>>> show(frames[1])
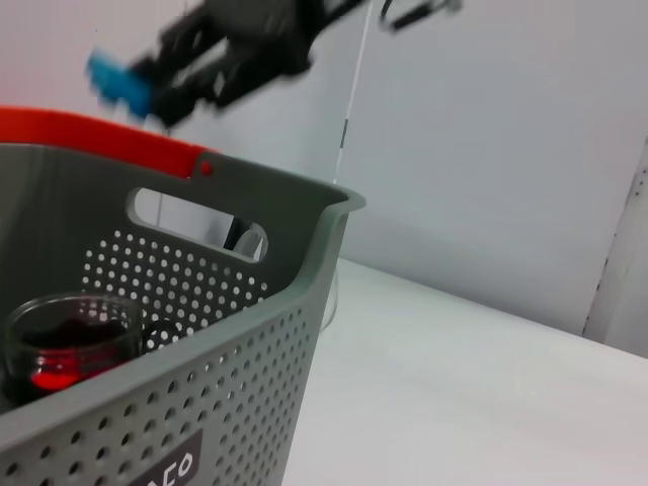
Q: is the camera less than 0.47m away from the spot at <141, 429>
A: yes
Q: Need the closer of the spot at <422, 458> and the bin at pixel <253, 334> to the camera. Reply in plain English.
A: The nearer one is the bin at pixel <253, 334>.
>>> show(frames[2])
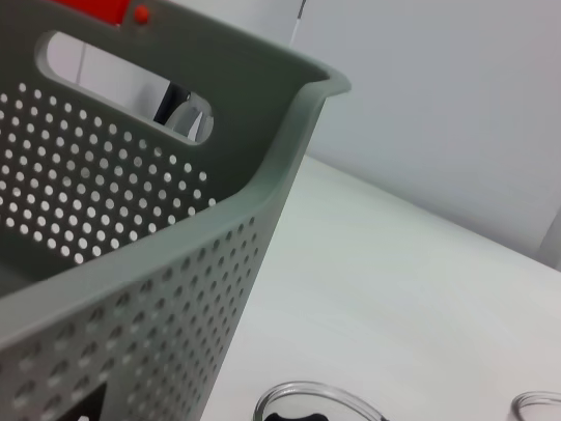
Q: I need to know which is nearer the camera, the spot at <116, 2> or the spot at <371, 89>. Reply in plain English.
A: The spot at <116, 2> is in front.
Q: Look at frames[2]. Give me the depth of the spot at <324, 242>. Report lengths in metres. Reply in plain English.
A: That's 0.602m.
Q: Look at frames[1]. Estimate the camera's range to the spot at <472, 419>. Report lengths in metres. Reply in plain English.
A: Close to 0.526m.
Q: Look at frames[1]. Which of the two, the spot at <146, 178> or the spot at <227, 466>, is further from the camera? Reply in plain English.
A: The spot at <146, 178> is more distant.
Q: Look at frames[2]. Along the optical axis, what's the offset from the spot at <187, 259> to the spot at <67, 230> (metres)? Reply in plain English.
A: Estimated 0.178m.
